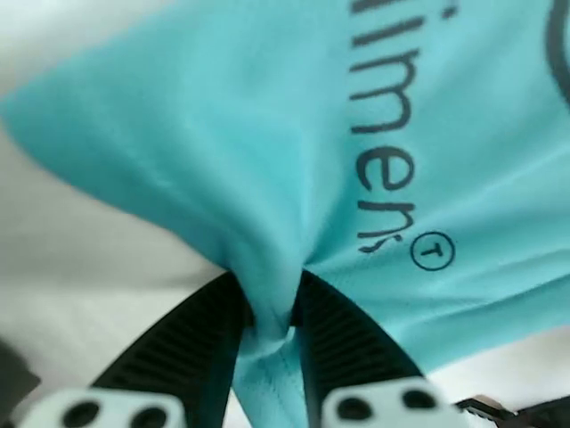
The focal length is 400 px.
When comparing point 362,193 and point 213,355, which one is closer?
point 213,355

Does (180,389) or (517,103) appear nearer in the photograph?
(180,389)

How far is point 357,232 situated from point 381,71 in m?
0.048

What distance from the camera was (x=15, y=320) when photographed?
0.111 m

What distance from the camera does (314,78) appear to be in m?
0.094

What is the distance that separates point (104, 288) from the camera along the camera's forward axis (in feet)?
0.363

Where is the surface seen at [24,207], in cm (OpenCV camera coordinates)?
(-5.9, -0.2, 9.1)

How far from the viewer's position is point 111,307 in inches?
4.55

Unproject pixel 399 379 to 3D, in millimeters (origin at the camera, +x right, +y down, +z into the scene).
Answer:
(23, 33, 82)

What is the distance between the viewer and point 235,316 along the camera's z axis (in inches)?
4.28

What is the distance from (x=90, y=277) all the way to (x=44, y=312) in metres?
0.018

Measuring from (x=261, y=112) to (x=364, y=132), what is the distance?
2.8 cm

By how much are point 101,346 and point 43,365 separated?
1.9cm

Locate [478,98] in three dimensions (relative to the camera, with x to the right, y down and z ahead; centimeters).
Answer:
(5.0, -3.0, 10.4)

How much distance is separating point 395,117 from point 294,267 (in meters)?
0.051

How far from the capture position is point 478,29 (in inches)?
3.65

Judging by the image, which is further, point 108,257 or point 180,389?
point 108,257

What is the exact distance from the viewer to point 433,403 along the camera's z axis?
0.075 m

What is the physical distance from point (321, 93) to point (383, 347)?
0.061 m

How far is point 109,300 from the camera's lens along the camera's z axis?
0.114 metres

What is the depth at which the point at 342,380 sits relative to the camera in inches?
3.28
